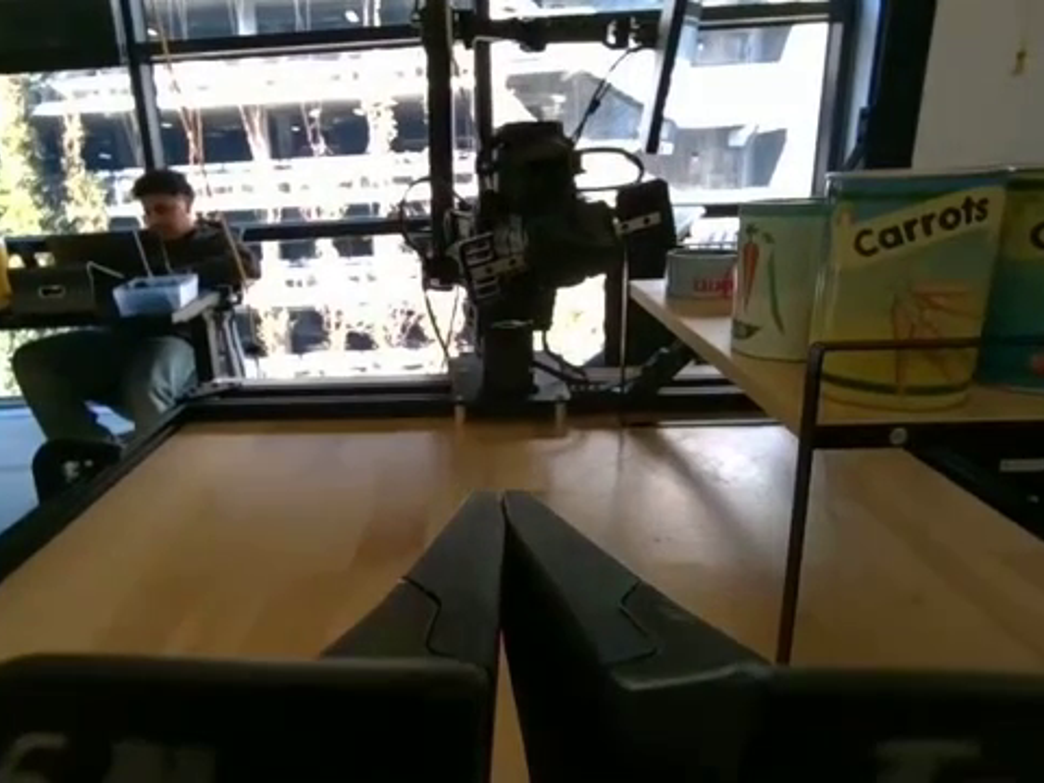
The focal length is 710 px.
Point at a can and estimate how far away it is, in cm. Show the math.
Position in the image: (779, 225)
Endpoints: (772, 357), (784, 201)
Size in pixels = sqrt((784 - 772)**2 + (357 - 201)**2) = 156 px
Physical size ~ 8.2 cm
Depth = focal length * physical size / size in pixels = 710 * 8.2 / 156 = 37.3 cm
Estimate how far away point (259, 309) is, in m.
3.44
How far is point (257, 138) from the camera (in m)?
3.28
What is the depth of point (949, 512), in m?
0.52
